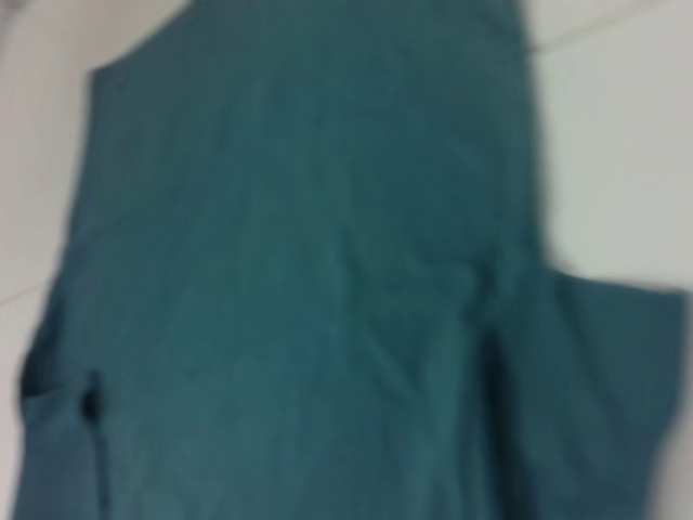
Looking through the camera, pixel x=469, y=101 is about 17 inches away.
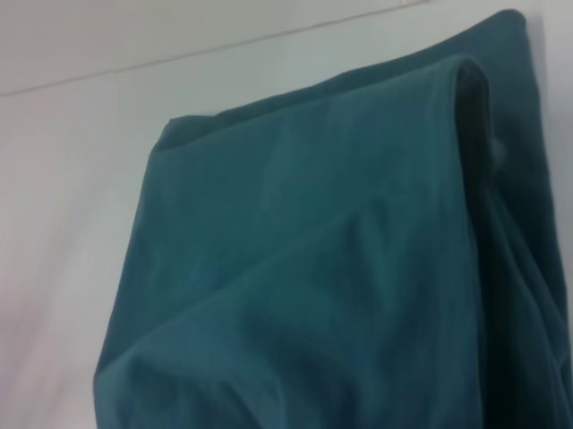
Looking through the camera, pixel x=65, y=372 is about 15 inches away.
